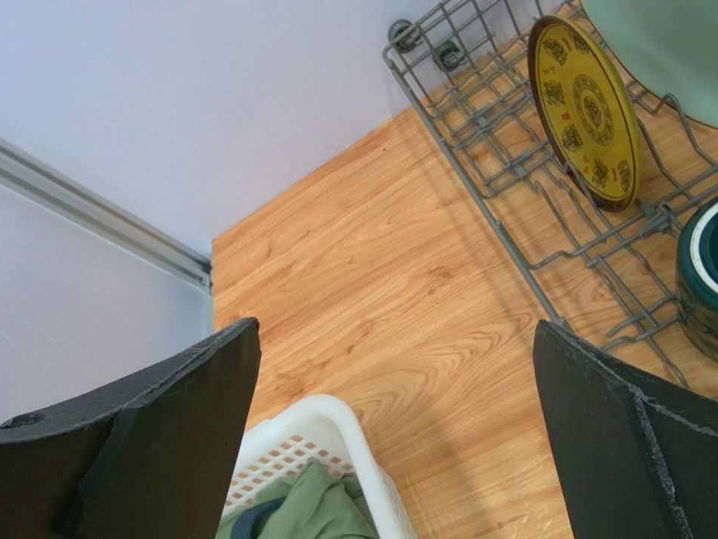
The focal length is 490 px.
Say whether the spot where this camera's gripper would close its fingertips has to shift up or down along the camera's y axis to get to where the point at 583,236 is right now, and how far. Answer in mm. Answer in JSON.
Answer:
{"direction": "up", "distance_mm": 47}

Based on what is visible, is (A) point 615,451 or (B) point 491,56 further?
(B) point 491,56

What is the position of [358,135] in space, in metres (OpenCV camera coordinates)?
(0.001, -0.166, 0.607)

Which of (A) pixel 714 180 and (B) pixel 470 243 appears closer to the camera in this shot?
(A) pixel 714 180

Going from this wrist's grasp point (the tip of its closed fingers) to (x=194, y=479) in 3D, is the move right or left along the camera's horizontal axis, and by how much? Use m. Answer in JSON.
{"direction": "left", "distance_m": 0.046}

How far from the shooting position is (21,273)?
0.509m

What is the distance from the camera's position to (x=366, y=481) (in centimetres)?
28.1

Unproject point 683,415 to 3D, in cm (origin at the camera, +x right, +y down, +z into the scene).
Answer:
(5.2, 2.3, 7.3)

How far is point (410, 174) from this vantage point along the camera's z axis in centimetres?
53.0

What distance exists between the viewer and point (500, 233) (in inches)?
15.93

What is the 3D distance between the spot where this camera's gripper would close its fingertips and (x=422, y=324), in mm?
292

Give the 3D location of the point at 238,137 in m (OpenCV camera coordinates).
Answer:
(-0.139, -0.155, 0.583)

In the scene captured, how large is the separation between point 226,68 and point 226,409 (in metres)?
0.478

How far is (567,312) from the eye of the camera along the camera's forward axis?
36.4cm

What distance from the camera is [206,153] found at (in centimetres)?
59.2

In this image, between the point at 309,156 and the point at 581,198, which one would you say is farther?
the point at 309,156

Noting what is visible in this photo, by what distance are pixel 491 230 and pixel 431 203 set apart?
8.1cm

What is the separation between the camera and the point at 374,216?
1.749 ft

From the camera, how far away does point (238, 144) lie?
23.20 inches

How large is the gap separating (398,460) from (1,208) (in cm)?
47.5

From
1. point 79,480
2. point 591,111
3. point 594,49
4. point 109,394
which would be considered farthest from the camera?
point 591,111

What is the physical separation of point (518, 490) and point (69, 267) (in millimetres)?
511

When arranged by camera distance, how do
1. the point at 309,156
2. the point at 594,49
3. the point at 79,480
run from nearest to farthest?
the point at 79,480 < the point at 594,49 < the point at 309,156

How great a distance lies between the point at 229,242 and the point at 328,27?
305mm

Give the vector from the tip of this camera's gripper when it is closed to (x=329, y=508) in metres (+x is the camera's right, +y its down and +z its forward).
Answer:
(-0.032, 0.148, 0.194)

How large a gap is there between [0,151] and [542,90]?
547 mm

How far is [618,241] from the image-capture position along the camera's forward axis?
0.365m
